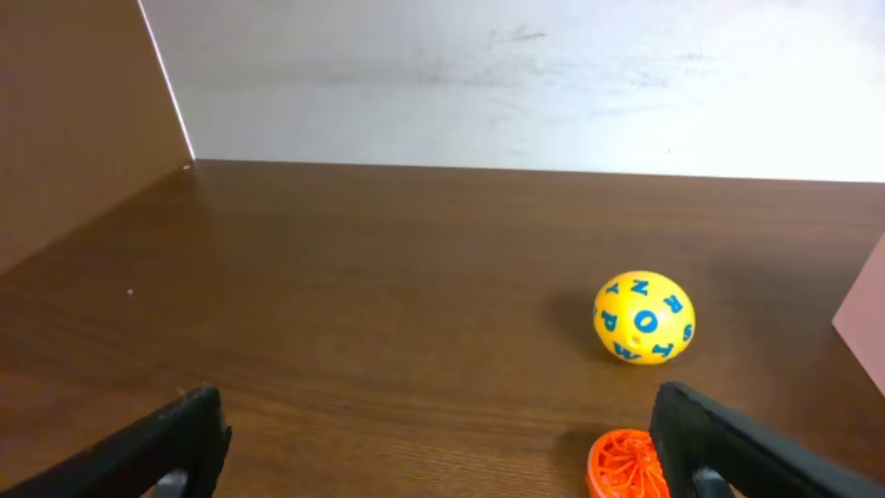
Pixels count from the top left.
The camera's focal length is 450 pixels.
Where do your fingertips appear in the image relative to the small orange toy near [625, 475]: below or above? The fingertips appear above the small orange toy near [625, 475] in the image.
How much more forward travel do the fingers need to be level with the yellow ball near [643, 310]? It's 170 mm.
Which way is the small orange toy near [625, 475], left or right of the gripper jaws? Should be right.
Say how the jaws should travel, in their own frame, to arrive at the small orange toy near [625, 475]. Shift 94 mm to the right, 133 mm down and 85 mm forward.
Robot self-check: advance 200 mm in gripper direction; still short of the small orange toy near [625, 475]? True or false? False
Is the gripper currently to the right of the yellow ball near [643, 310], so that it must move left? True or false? False
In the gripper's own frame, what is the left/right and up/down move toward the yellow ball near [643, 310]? The alignment correction needed for the yellow ball near [643, 310] in the tool frame is 128 mm to the right and 89 mm down.
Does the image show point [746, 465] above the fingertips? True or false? False.
